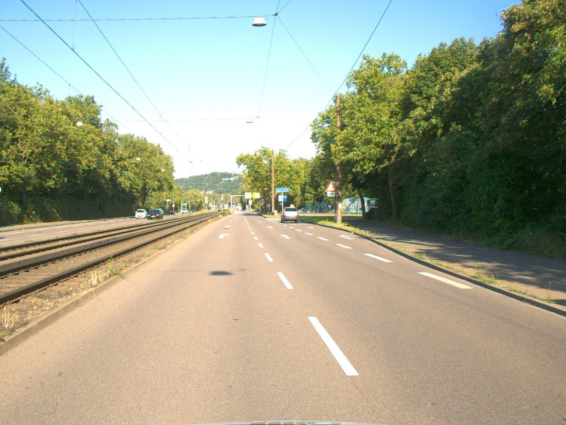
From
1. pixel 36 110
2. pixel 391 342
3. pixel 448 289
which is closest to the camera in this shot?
pixel 391 342

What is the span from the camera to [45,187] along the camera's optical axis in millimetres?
71161

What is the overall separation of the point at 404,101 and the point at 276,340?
45891 mm

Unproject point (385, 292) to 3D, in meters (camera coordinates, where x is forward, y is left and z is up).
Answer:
(10.39, -1.84, -1.38)

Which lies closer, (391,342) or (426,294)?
(391,342)

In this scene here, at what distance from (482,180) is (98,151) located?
63997 mm

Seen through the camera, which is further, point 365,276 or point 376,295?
point 365,276

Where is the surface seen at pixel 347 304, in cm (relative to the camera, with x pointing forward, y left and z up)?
(911, -102, -139)

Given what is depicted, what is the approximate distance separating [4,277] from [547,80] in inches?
601

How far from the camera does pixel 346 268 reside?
14.6 meters

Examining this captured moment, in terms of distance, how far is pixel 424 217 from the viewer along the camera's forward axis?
117 ft

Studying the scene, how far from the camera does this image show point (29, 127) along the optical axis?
65.2 metres

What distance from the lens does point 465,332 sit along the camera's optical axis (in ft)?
23.0

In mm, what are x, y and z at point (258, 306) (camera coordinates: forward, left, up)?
(8887, 381, -1391)

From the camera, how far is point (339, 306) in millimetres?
8786

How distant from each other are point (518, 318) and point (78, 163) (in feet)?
251

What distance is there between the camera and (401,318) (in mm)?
7961

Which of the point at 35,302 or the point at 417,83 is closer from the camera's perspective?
the point at 35,302

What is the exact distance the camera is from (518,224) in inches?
880

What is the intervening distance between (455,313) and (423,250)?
36.4 ft

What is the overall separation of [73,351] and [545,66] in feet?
49.9

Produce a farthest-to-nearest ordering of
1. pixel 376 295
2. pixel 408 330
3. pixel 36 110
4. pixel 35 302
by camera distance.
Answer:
1. pixel 36 110
2. pixel 376 295
3. pixel 35 302
4. pixel 408 330

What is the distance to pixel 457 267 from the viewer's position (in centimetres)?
1385
